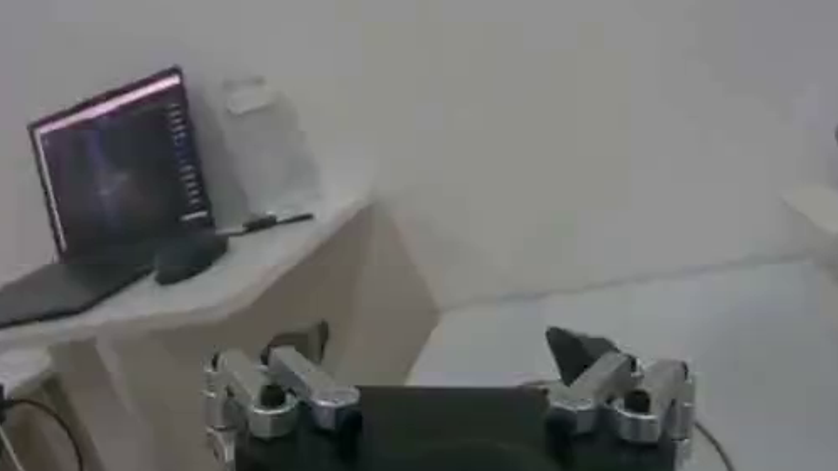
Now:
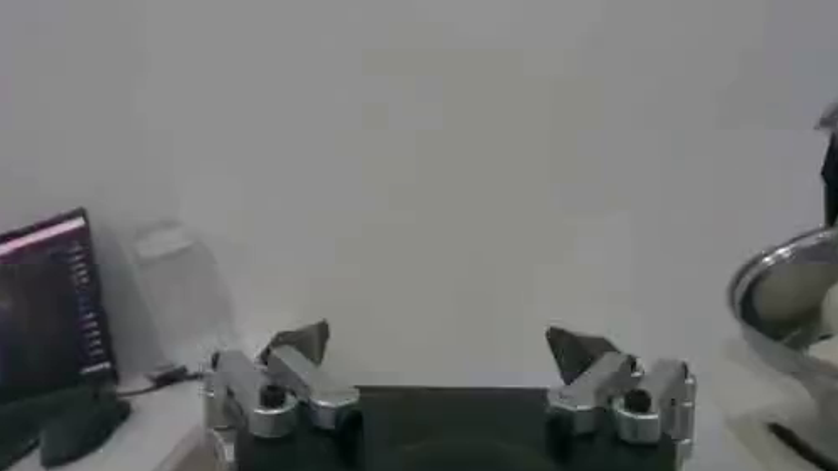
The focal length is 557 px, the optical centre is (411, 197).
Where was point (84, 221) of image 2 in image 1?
[179, 78]
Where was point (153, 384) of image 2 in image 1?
[246, 228]
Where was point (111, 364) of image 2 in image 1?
[208, 211]
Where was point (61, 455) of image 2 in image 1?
[174, 274]
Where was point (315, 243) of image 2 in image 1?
[397, 103]
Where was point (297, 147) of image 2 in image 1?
[381, 4]
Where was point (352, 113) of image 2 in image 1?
out of view
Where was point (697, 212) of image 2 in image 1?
[809, 76]
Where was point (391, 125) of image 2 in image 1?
out of view
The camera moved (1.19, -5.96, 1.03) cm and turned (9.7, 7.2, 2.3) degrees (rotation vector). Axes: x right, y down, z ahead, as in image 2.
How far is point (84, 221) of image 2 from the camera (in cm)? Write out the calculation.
In image 1: (179, 78)
Lens distortion: small
Corrected for the turn = (179, 78) rotated by (-9.7, -7.2, -2.3) degrees = (95, 181)
Shift in y = 181 − 221 = -40 px
Pixels from centre = 181 − 197 = -16 px
Depth = (focal length × move down − pixels from centre × move ahead) / shift = (557 × (-5.96) − (-16) × 1.03) / (-40) = (-3319.72 − (-16.48)) / (-40) = -3303.24 / (-40) = 82.6 cm
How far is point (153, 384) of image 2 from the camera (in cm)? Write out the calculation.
In image 1: (246, 228)
Lens distortion: small
Corrected for the turn = (246, 228) rotated by (-9.7, -7.2, -2.3) degrees = (164, 337)
Shift in y = 337 − 384 = -47 px
Pixels from centre = 337 − 197 = 140 px
Depth = (focal length × move down − pixels from centre × move ahead) / shift = (557 × (-5.96) − 140 × 1.03) / (-47) = (-3319.72 − 144.2) / (-47) = -3463.92 / (-47) = 73.7 cm
